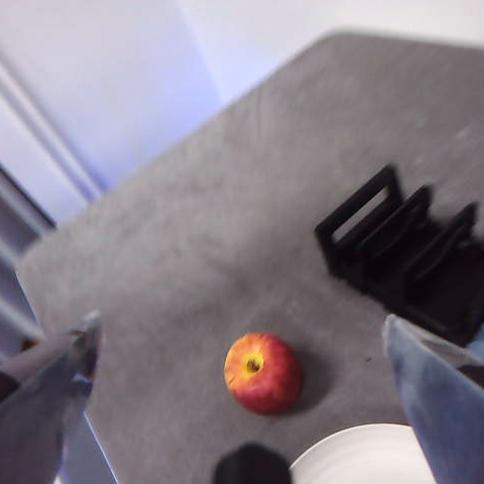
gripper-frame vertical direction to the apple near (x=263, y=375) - down
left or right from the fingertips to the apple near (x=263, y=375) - right
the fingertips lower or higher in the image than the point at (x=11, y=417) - higher
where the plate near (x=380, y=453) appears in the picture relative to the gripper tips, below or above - below
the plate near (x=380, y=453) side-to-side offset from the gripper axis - 10.8 cm right
